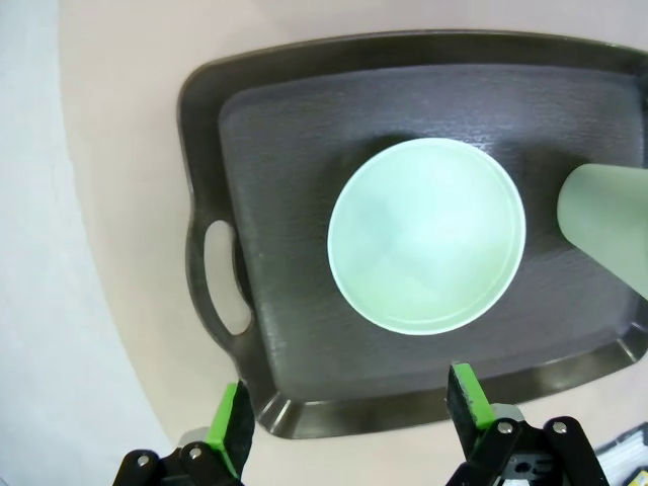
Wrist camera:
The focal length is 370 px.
Q: Give me the range from the camera to the spot at (x=239, y=281). Use a full sentence.
A: The camera's distance to the spot at (x=239, y=281) comes out to 26.3 centimetres.
Q: Camera-to-spot at (x=71, y=123) range? Use a full sentence.
A: In camera coordinates, the spot at (x=71, y=123) has a depth of 23.4 centimetres.
Q: Taking 40 centimetres as the threshold, is the bowl seen at (x=425, y=236) beyond it from the camera? (yes/no)
A: no
Q: which one is more distant the spot at (x=371, y=269) or the spot at (x=93, y=277)
Use a full sentence.
A: Of the spot at (x=371, y=269) and the spot at (x=93, y=277), the one farther from the camera is the spot at (x=93, y=277).
Q: please estimate depth for the spot at (x=452, y=105)
Use a full sentence.
A: The spot at (x=452, y=105) is at a depth of 22.1 centimetres.
